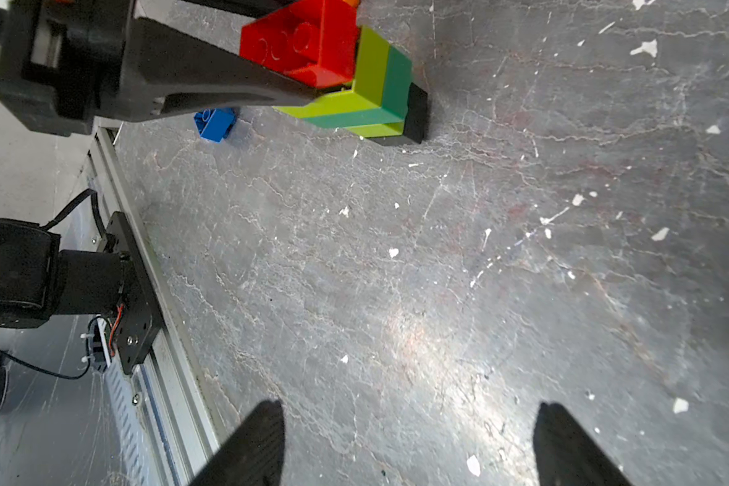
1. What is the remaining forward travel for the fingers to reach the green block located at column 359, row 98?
0.129 metres
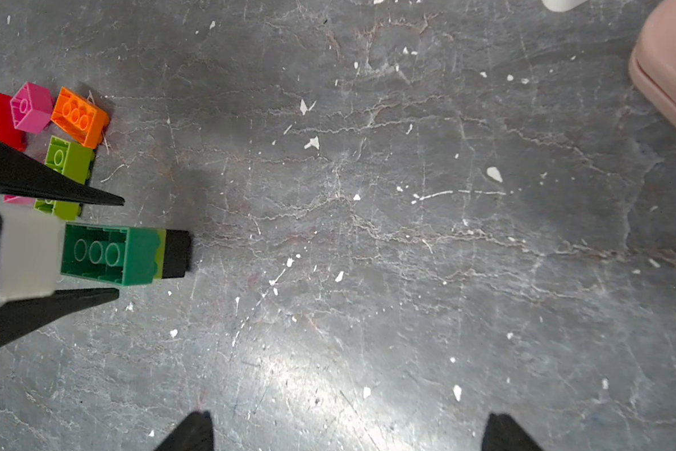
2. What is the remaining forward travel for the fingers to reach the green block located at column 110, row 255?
0.135 metres
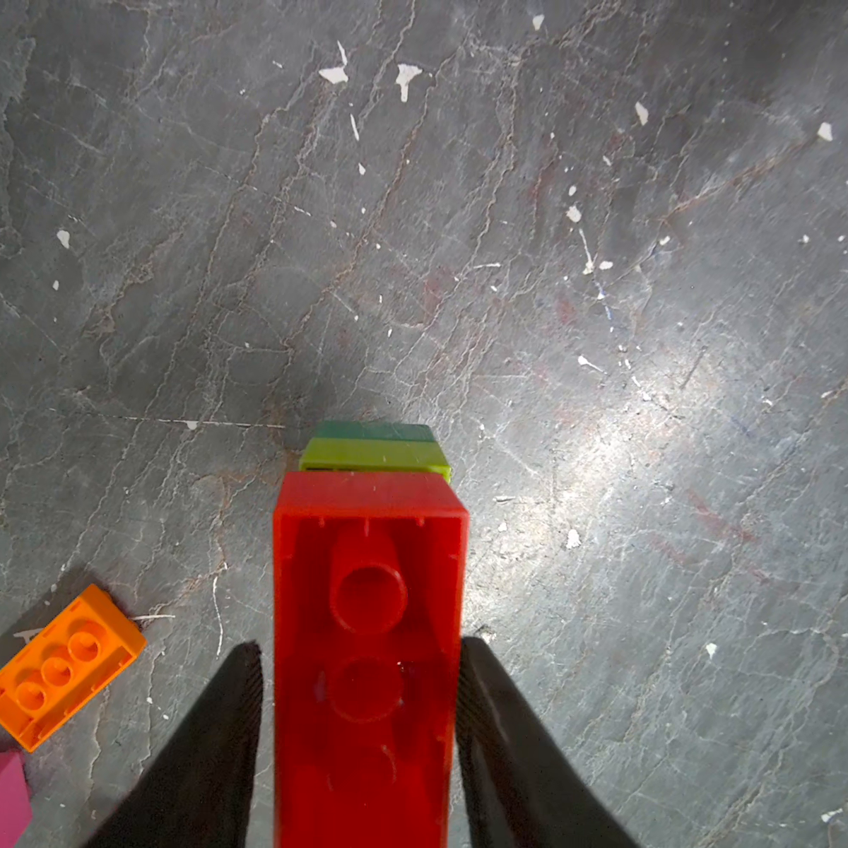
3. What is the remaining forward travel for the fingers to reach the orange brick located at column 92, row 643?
0.068 metres
